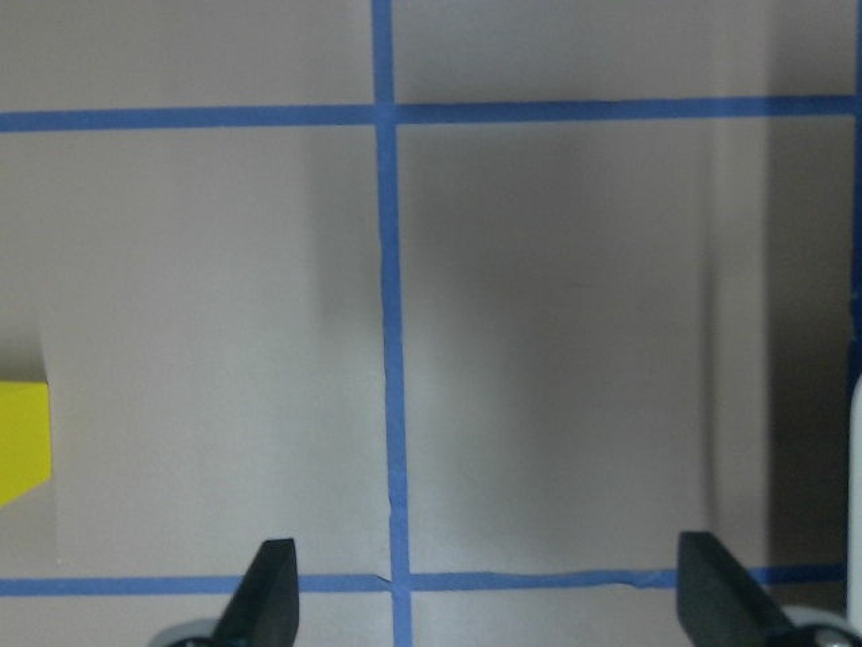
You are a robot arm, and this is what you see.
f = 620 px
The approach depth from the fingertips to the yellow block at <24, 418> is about 14.8 centimeters.
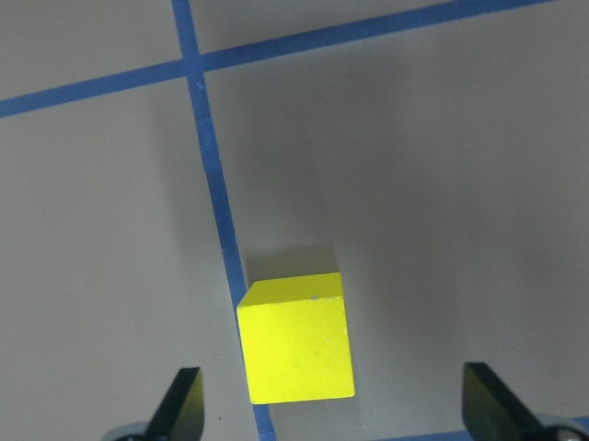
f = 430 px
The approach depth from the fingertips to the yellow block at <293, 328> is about 4.0 centimeters.
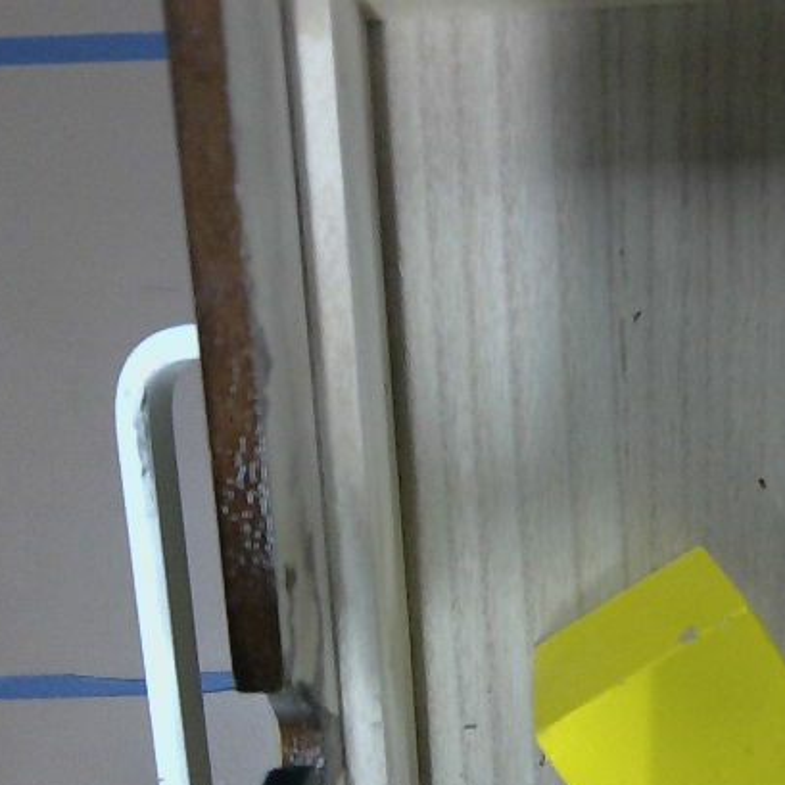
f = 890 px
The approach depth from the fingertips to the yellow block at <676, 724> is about 3.1 centimeters.
